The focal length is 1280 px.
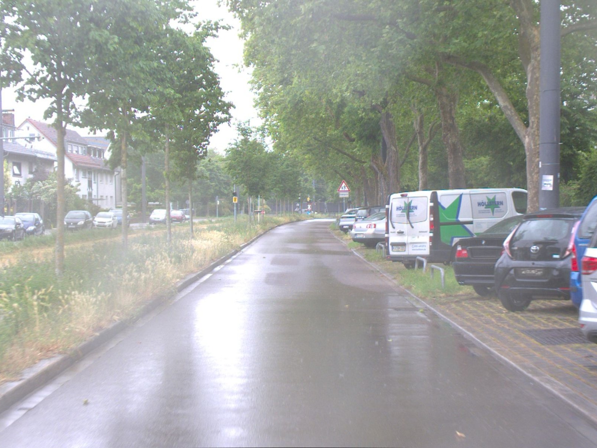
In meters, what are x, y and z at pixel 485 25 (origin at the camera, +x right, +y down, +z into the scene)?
(4.37, -4.59, 29.89)

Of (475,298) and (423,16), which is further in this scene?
(423,16)

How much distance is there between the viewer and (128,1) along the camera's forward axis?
16888 mm

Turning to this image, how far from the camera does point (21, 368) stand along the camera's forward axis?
1102 centimetres

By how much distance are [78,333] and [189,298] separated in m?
8.47

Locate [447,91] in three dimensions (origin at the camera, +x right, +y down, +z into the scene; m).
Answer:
(4.70, -4.15, 40.45)

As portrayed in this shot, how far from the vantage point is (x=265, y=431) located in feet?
29.0

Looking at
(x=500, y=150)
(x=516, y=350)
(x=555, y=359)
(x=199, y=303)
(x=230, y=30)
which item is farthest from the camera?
(x=500, y=150)

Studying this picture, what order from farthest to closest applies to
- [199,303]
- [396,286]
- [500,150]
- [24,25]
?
1. [500,150]
2. [396,286]
3. [199,303]
4. [24,25]

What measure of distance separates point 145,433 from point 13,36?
9.94 m

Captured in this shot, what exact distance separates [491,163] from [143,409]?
181ft

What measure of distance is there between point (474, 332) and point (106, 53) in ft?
19.2

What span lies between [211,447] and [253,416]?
1.13 metres

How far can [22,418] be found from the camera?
9.16 meters

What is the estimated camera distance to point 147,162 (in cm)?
2399

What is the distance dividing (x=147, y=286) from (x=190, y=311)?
851 mm

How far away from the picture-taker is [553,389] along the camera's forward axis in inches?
426

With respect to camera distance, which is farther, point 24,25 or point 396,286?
point 396,286

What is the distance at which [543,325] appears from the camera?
1640cm

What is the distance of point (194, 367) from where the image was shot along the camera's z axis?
1215 cm

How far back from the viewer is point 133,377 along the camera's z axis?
1145 cm

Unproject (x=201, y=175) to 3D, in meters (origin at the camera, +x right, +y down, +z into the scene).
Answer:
(-2.92, -1.46, 38.41)

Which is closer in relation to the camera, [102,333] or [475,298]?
[102,333]
